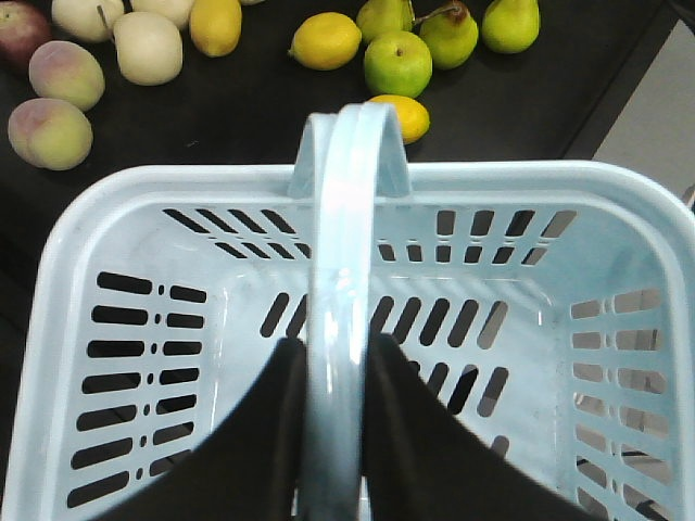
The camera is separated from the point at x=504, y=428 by 32 cm.
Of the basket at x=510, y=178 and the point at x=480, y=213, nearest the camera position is the basket at x=510, y=178.
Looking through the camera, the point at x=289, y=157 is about 62 cm away.
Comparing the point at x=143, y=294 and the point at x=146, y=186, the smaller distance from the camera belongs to the point at x=146, y=186.
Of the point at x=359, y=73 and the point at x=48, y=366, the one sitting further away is the point at x=359, y=73.
